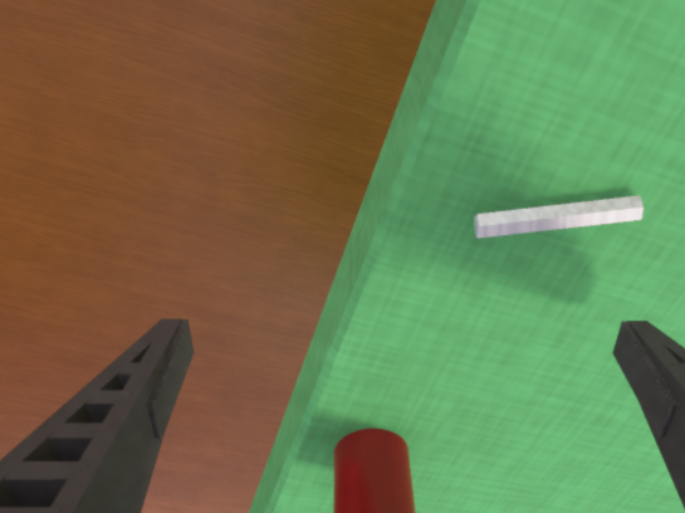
Could you work out how far sideways the hand must move to line up with the driver bit? Approximately 3.2 cm to the right.
How much more must the gripper move forward for its fingers to be level with the driver bit? Around 0.6 cm forward.
What's the distance to the point at 640,125 from the camera position? About 12.2 cm from the camera.
How far ahead of the fingertips, along the gripper's axis, is the point at 397,189? About 1.1 cm along the axis.
Does the end effector need a leftward or rightward shift to align with the point at 640,125? Right for the point at 640,125.
So if I just push forward from here, do I pass within 1.9 cm of the point at 397,189? No.
